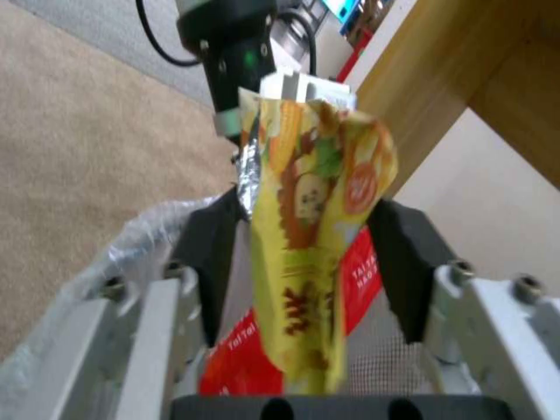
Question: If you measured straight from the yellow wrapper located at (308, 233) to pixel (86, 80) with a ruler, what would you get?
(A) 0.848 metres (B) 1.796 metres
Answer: A

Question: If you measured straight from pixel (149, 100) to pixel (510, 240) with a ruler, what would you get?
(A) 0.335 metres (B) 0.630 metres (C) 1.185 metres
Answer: C

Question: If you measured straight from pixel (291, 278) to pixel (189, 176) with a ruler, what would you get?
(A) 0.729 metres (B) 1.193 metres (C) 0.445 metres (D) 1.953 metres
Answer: A

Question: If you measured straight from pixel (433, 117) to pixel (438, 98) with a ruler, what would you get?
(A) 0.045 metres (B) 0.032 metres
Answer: A

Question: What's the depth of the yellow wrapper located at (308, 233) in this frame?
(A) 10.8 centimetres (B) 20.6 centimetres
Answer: A

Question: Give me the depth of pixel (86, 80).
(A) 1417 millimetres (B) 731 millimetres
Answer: B

